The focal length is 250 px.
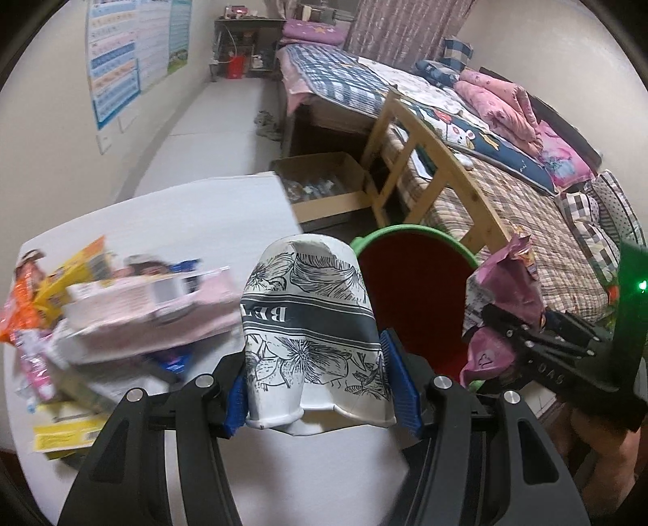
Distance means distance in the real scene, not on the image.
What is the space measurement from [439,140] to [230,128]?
1.279m

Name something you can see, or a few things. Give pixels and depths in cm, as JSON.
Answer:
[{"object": "white table", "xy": [195, 219], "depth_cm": 30.3}, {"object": "crushed white paper cup", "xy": [312, 320], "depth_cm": 9.8}, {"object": "open cardboard box", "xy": [324, 186], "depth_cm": 86.6}, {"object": "bag", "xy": [506, 291], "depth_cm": 15.8}, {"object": "pink box", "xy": [134, 304], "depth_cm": 15.5}]

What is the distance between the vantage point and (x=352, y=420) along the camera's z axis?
87 mm

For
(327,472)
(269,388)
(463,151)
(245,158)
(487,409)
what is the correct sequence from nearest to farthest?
(487,409)
(269,388)
(327,472)
(463,151)
(245,158)

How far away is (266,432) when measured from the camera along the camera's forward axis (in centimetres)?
19.5

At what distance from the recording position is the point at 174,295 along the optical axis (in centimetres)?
18.7

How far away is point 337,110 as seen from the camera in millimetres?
682

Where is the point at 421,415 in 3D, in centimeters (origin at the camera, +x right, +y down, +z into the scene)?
(2.9, 4.2, 6.1)

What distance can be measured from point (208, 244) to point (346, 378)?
10.25 inches

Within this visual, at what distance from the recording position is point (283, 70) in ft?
3.481

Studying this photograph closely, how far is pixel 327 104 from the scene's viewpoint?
66.0 centimetres

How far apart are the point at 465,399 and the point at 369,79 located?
1.270 meters

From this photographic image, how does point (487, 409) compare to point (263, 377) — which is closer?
point (487, 409)

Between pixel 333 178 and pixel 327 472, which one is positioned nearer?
pixel 327 472

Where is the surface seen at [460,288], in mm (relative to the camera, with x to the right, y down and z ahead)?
(218, 25, 357)

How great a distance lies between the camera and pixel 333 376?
0.093m

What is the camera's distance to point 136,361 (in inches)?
6.08

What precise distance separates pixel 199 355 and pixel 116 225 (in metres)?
0.241
